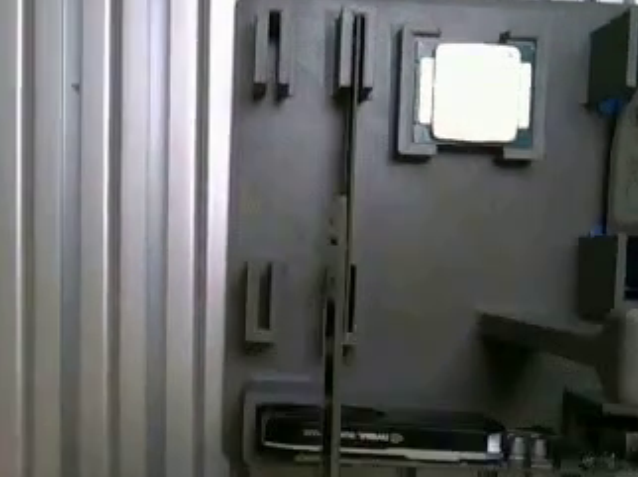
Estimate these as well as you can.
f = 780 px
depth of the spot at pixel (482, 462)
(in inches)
11.2
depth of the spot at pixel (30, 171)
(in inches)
13.9
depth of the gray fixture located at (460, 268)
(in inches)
14.3
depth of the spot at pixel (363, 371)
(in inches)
14.0
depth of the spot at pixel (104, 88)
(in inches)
14.1
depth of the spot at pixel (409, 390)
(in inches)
14.0
